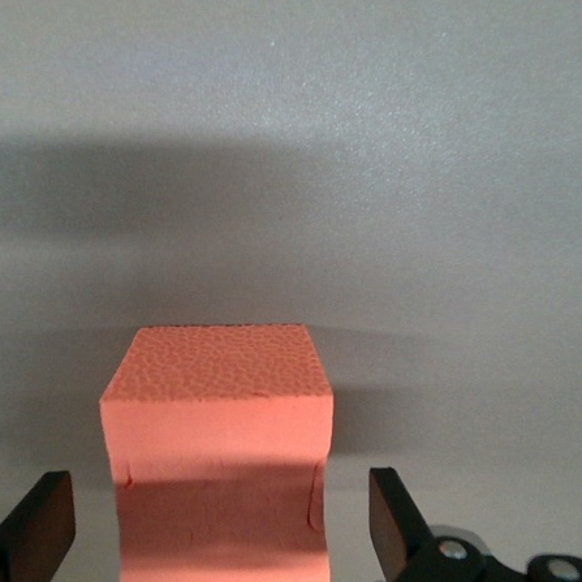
In the gripper's frame of reference, is the orange block located at 219,412 up or down from the jaws' axis, and how much, in centimetres? Answer in JSON. Use signs: + is up. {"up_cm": 3.5}
